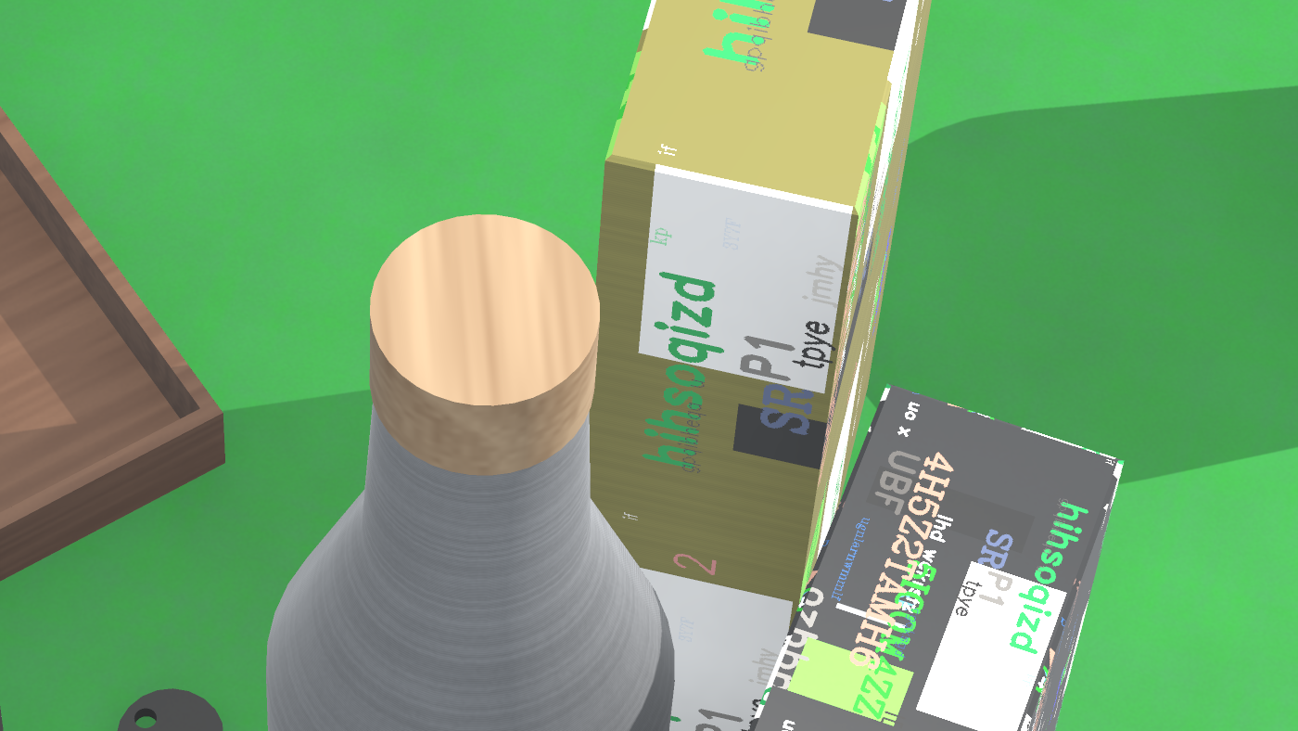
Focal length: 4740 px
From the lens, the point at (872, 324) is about 84.5 centimeters away.
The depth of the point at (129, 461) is 85.2 centimeters.
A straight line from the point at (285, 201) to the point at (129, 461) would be 7.6 centimeters long.
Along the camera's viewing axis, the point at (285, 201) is 90.6 centimeters out.
